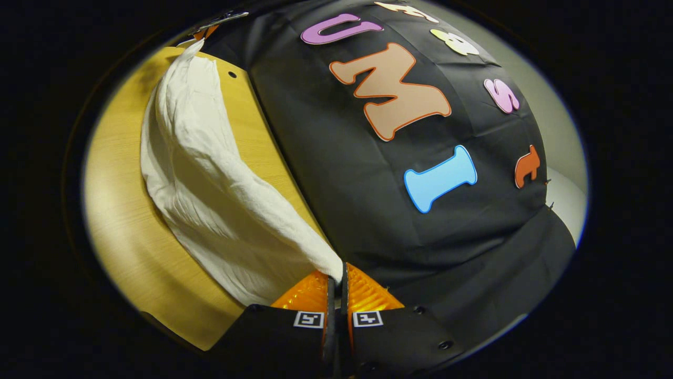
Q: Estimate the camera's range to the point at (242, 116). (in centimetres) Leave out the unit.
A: 42
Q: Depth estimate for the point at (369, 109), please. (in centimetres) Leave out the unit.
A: 43
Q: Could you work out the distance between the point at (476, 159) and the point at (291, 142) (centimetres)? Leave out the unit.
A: 65
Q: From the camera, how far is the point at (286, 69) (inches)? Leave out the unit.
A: 16
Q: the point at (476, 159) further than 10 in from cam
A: Yes.
